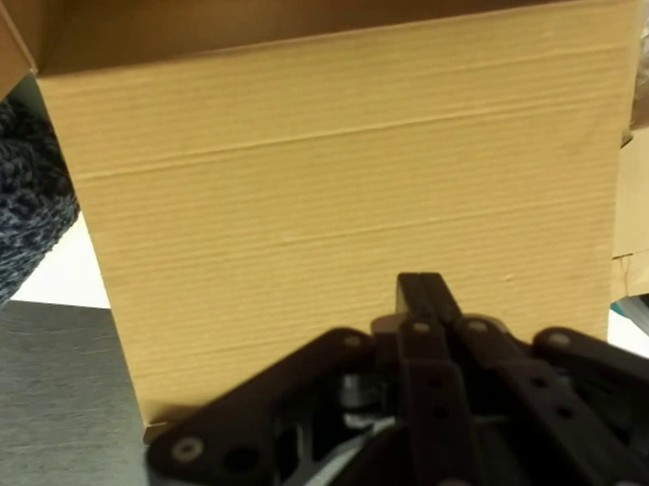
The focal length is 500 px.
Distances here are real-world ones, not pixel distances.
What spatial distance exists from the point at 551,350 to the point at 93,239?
233 millimetres

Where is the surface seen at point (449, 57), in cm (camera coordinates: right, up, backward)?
(6.1, 9.1, -24.2)

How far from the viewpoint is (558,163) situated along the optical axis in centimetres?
27.5

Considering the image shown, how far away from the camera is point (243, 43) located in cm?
23.2

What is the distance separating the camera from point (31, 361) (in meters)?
0.828

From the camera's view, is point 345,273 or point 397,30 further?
point 345,273

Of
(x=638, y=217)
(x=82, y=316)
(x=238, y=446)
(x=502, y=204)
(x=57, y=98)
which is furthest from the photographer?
(x=82, y=316)

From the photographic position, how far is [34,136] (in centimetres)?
33.6

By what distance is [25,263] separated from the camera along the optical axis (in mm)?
383

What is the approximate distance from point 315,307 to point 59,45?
0.631 ft

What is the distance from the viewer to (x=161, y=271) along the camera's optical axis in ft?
0.916

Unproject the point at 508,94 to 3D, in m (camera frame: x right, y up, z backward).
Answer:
(0.094, 0.076, -0.254)

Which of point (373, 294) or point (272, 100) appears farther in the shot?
point (373, 294)

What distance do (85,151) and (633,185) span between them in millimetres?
385

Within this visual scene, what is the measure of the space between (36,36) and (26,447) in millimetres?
732

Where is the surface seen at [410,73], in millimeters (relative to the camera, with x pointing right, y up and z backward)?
(42, 83, -244)

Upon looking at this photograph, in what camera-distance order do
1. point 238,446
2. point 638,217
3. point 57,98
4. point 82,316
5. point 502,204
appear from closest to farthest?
point 238,446 < point 57,98 < point 502,204 < point 638,217 < point 82,316

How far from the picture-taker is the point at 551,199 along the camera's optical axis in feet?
0.934

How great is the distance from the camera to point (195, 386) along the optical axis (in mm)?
317

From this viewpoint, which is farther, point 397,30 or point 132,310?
point 132,310

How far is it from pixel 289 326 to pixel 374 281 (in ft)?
0.194

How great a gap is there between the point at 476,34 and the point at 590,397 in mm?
186

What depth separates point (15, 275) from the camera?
0.393 meters
